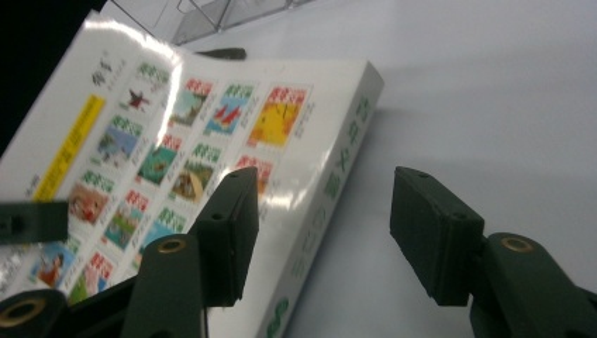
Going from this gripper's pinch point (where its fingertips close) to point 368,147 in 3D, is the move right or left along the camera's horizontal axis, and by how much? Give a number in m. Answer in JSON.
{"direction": "right", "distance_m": 0.024}

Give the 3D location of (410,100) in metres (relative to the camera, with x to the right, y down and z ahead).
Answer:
(0.052, -0.032, 0.142)

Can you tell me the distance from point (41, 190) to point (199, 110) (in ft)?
0.352

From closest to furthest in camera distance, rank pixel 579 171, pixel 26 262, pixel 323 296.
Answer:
pixel 579 171
pixel 323 296
pixel 26 262

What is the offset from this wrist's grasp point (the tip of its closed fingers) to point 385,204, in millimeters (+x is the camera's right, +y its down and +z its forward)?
(27, 8, 15)

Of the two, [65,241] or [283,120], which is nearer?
[283,120]

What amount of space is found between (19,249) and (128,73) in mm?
122

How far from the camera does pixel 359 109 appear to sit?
131mm

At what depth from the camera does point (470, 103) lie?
12.6 centimetres

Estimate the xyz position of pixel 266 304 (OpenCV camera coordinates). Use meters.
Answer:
(-0.012, 0.051, 0.115)

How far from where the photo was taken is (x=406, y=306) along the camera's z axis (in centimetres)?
10.8

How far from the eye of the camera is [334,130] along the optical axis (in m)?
0.126

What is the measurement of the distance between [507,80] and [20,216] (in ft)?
0.792

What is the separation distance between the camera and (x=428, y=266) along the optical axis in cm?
7.1

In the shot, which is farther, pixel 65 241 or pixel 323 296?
pixel 65 241

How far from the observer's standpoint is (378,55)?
16.3cm

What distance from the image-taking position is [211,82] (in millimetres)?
165

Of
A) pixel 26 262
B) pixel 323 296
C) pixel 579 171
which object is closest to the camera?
pixel 579 171

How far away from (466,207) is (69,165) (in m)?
0.205

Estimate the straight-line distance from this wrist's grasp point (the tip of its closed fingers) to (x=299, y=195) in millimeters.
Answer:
15

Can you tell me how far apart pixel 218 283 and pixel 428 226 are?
0.051 metres

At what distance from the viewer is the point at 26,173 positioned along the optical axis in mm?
180

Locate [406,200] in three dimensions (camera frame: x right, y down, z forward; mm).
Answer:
(29, 8, 82)

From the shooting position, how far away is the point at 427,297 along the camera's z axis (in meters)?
0.105

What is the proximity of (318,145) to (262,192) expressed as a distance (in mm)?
31

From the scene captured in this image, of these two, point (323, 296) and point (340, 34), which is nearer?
point (323, 296)

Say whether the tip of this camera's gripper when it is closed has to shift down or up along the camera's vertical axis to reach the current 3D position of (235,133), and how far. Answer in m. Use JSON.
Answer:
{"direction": "up", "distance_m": 0.024}
